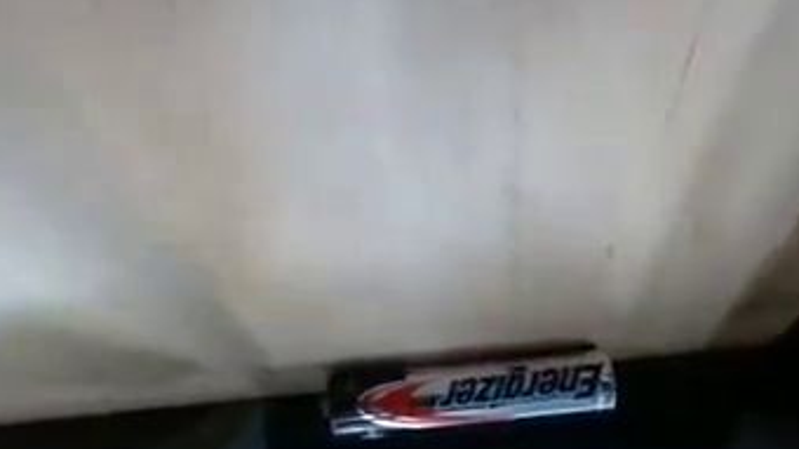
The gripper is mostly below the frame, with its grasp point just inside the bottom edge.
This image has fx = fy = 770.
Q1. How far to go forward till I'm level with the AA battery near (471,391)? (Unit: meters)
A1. roughly 0.006 m

